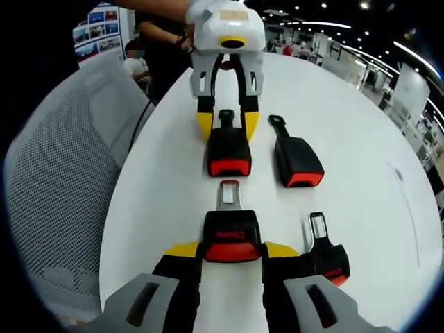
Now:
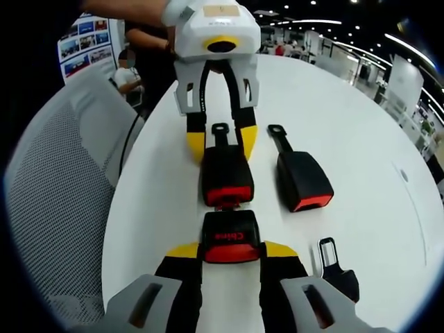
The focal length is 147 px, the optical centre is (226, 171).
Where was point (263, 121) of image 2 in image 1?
[265, 111]
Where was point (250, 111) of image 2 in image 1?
[255, 99]
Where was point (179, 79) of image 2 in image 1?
[194, 67]
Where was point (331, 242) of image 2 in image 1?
[321, 216]
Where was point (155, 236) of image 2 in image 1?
[160, 202]
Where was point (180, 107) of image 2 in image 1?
[193, 90]
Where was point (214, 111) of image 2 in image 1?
[222, 99]
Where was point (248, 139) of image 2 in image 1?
[251, 123]
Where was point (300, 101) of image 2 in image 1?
[301, 98]
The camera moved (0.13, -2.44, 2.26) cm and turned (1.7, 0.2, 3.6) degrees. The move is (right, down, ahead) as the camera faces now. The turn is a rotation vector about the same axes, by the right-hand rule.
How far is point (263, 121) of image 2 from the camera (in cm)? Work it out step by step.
Match in image 1: (265, 111)
Lens distortion: too large to triangulate
Depth ≈ 25.8 cm
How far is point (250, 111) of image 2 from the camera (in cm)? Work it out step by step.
Match in image 1: (255, 99)
Lens distortion: too large to triangulate
Depth ≈ 16.5 cm
